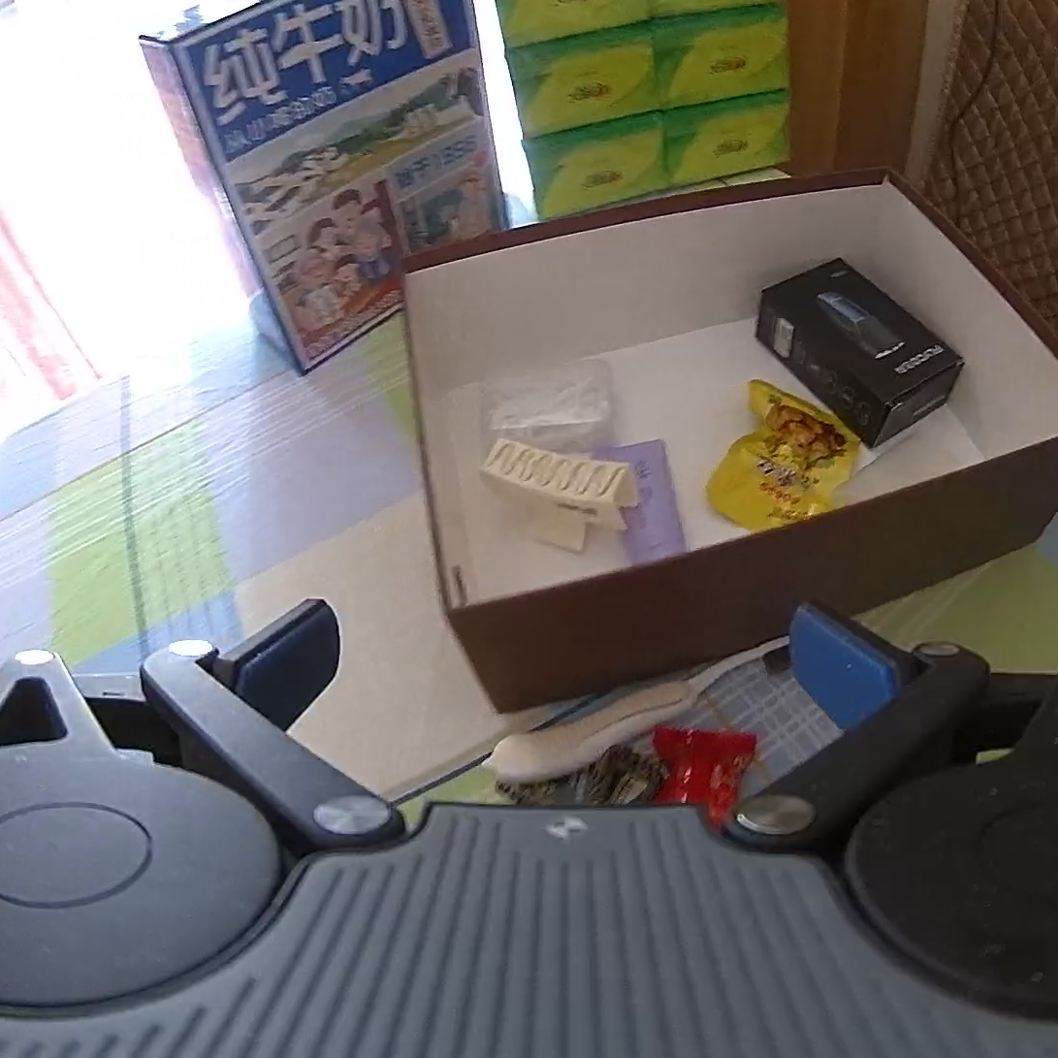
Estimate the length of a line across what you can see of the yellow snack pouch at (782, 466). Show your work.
Physical size ≈ 6.9 cm
Opposite edges: (732, 445), (835, 488)
Size in the image = √((835 - 732)² + (488 - 445)²) = 112 px
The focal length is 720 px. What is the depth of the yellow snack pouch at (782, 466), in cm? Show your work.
Depth = focal length · physical size / size in the image = 720 · 6.9 / 112 = 44.4 cm
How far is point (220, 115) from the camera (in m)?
0.380
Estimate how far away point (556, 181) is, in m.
0.615
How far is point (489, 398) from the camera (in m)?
0.473
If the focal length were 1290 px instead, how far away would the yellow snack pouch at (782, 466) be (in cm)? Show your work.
Depth = focal length · physical size / size in the image = 1290 · 6.9 / 112 = 79.5 cm
